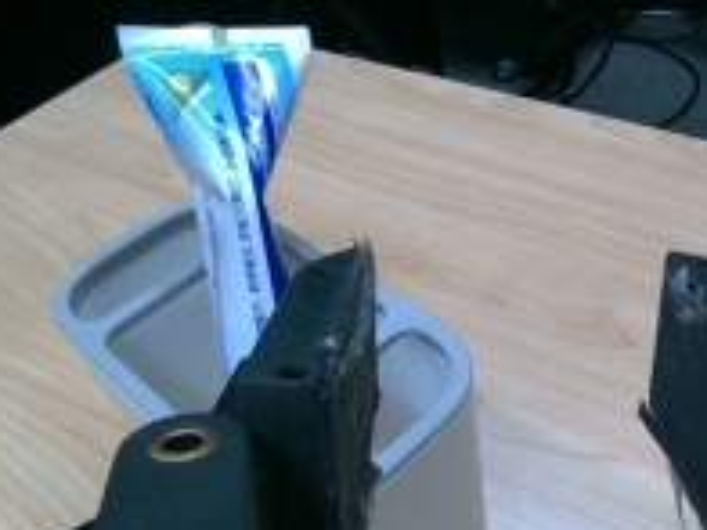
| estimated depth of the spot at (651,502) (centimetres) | 29 |
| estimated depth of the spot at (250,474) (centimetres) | 7 |
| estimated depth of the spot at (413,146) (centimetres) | 51 |
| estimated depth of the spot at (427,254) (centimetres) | 43 |
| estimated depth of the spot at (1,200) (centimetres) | 55 |
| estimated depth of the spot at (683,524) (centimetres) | 28 |
